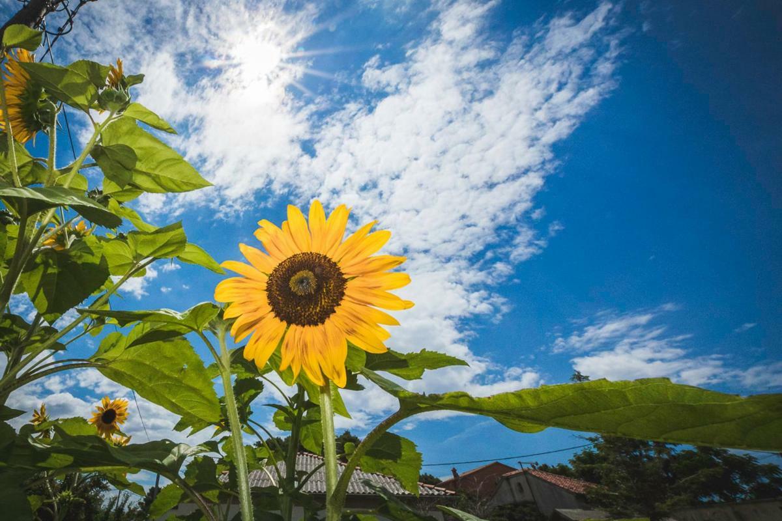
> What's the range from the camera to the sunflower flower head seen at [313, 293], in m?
0.488
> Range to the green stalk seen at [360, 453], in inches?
15.3
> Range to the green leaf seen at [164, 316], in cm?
42.9
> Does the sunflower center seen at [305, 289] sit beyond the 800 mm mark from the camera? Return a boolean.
False
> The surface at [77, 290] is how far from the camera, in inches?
22.4
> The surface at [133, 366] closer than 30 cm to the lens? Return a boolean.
False
